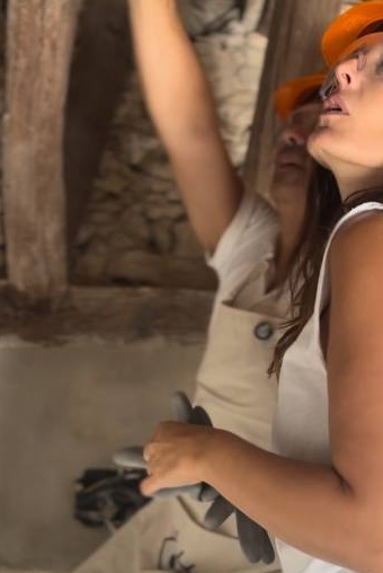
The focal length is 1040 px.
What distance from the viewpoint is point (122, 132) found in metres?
2.03

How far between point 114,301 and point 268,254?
536 mm

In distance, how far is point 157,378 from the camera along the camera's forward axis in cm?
208

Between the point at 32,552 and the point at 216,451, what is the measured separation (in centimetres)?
99

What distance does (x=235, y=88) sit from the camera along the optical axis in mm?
2018

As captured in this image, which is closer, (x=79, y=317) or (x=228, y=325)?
(x=228, y=325)

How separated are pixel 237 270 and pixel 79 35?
0.61m

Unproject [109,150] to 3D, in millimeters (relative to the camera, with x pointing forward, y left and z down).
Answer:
(2040, 161, -267)

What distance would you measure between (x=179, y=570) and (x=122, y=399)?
22.6 inches

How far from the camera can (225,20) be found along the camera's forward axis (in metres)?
1.96

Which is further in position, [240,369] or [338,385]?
[240,369]

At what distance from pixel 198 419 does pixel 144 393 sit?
2.67ft

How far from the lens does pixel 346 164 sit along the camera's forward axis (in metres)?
1.11

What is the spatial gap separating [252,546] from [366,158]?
1.53 feet

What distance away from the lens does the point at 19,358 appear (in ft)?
6.69

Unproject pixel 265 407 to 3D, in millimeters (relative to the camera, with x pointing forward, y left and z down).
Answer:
(1462, -104, 171)

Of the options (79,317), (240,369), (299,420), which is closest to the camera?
(299,420)

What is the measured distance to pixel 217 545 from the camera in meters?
1.53

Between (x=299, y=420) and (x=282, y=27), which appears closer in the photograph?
(x=299, y=420)

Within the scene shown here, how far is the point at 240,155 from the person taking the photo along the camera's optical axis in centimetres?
205

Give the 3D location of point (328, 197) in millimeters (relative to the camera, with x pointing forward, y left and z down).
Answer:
(1307, -172, -111)

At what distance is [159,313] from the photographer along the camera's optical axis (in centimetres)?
203

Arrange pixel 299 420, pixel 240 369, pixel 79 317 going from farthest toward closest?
pixel 79 317
pixel 240 369
pixel 299 420
